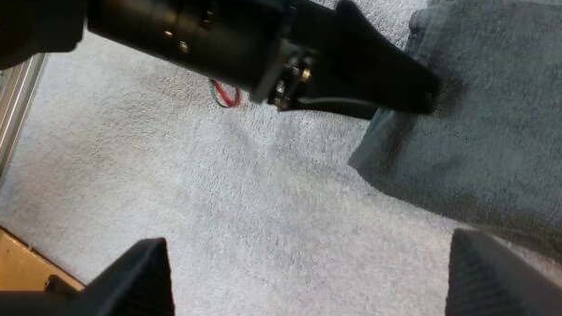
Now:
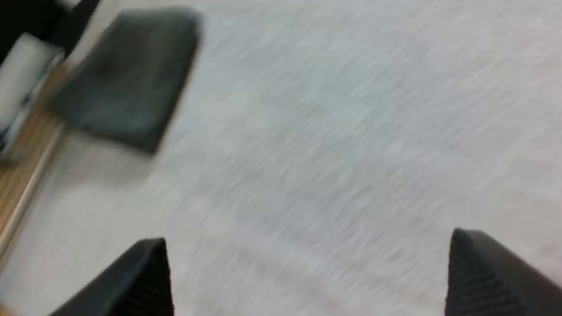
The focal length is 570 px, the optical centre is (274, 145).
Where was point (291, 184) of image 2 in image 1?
hidden
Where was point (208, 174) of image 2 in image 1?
hidden
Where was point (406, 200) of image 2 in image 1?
hidden
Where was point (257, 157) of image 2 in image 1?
hidden
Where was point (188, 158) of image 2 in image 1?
hidden
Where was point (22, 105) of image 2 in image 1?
hidden
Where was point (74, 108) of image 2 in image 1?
hidden
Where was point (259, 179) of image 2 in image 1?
hidden
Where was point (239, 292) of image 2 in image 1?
[247, 184]
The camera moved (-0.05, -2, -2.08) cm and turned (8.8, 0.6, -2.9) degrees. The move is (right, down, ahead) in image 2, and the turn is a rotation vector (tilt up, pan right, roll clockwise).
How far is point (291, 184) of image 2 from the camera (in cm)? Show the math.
Same point in image 1: hidden, so can't triangulate
Depth ~ 46.4 cm
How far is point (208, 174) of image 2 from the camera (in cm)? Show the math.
Same point in image 1: hidden, so can't triangulate
Depth ~ 51.6 cm
